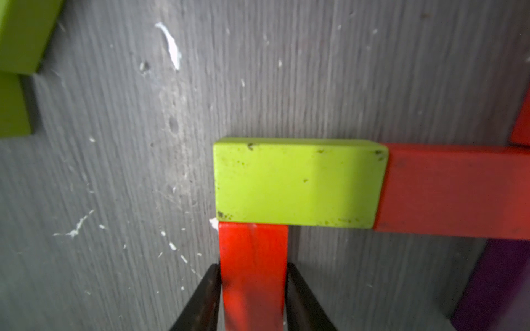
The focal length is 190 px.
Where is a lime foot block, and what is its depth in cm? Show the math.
Location: (297, 183)
Opposite edges: (214, 177), (382, 185)
Span in pixels = √((382 − 214)² + (185 − 177)²) = 168 px
True span ≈ 5.8 cm
Depth = focal length × true span / span in pixels = 190 × 5.8 / 168 = 6.6 cm
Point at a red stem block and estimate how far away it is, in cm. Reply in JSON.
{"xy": [453, 188], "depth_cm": 6.0}
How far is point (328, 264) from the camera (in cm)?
9.0
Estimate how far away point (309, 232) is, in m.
0.09
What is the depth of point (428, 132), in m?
0.07
